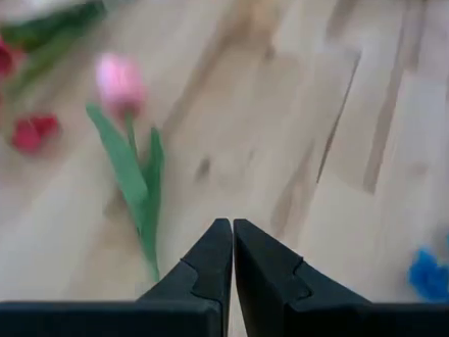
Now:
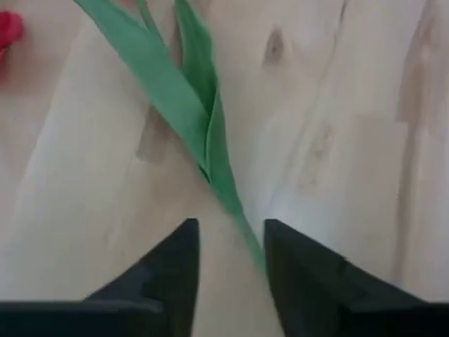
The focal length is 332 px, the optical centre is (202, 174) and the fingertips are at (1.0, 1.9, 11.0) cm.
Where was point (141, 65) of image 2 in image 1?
[118, 161]
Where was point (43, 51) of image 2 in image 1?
[65, 140]
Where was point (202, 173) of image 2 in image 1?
[137, 231]
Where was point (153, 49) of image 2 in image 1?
[127, 155]
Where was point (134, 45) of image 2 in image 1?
[117, 149]
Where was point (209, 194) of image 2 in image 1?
[139, 246]
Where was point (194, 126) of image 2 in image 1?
[140, 202]
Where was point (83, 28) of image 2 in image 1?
[91, 133]
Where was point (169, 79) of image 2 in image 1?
[132, 172]
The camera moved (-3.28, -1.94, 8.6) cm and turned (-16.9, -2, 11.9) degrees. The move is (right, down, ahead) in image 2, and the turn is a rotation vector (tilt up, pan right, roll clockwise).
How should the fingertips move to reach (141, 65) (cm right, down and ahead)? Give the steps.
Match in image 1: (118, 161)
Lens distortion: small
Without the rotation = (118, 161) rotated by (16.9, 2, -11.9) degrees = (115, 78)
Shift in x = 115 - 141 = -26 px
Pixels from centre = 115 - 202 = -87 px
Depth = (focal length * move right - pixels from centre * move ahead) / shift = (332 * (-3.28) - (-87) * 8.6) / (-26) = (-1088.96 - (-748.2)) / (-26) = -340.76 / (-26) = 13.1 cm
Right of the camera = (x - centre x) * depth / focal length = (141 - 202) * 13.1 / 332 = -2.4 cm
Down from the camera = (y - centre y) * depth / focal length = (65 - 174) * 13.1 / 332 = -4.3 cm
Offset = (right, down, depth) - fingertips = (-2.4, -4.3, 13.1) - (1.0, 1.9, 11.0) = (-3.4, -6.2, 2.1) cm
Between the fingers? no
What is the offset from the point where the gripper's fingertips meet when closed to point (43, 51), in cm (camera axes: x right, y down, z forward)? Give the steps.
Match in image 1: (65, 140)
Lens distortion: small, but the shift is too small to rely on once the turn is undone
Depth by eye: about 15.2 cm
Right of the camera = (x - centre x) * depth / focal length = (43 - 202) * 15.2 / 332 = -7.3 cm
Down from the camera = (y - centre y) * depth / focal length = (51 - 174) * 15.2 / 332 = -5.6 cm
Offset = (right, down, depth) - fingertips = (-7.3, -5.6, 15.2) - (1.0, 1.9, 11.0) = (-8.3, -7.5, 4.2) cm
Between the fingers? no
